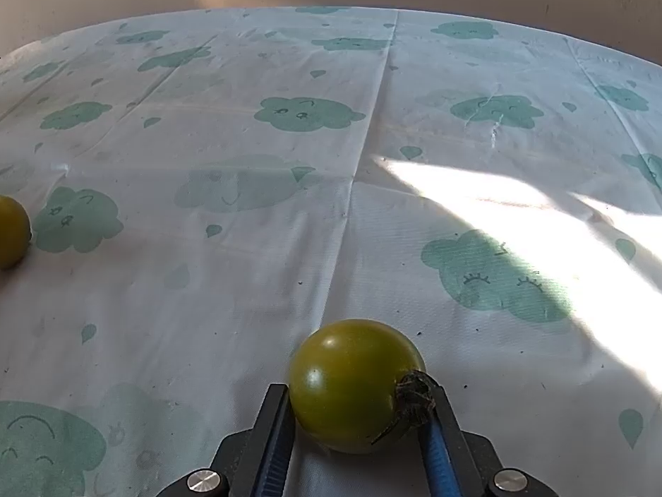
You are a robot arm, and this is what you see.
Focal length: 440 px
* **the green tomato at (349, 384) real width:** 31 millimeters
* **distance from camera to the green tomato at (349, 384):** 102 millimeters
